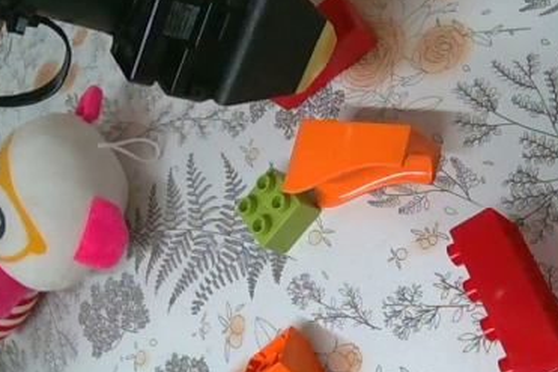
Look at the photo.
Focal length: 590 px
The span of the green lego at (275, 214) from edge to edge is 3 centimetres.
